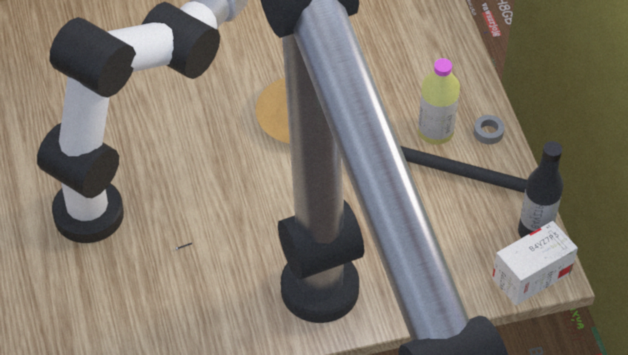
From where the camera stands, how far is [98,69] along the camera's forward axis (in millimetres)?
2319

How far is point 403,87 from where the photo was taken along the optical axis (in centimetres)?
280.3

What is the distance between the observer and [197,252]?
2.579 m

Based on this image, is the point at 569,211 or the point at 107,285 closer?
the point at 107,285

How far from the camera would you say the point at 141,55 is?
2389 mm

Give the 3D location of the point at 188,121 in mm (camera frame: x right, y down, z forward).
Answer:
(-228, -102, 2751)

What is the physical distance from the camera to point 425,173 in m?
2.684

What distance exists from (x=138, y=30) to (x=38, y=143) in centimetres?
42.1

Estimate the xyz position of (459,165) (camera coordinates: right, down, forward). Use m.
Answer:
(0.256, -0.022, 2.663)

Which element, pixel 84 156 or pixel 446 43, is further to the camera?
pixel 446 43

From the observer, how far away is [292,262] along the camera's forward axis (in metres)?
2.403

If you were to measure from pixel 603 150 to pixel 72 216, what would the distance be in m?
1.073

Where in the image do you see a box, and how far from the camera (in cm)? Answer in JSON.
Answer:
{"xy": [534, 262], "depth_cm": 247.8}

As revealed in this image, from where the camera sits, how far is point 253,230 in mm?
2608

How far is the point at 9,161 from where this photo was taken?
2694 mm

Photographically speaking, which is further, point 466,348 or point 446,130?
point 446,130

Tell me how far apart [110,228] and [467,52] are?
0.765 meters

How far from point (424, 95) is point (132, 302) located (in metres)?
0.619
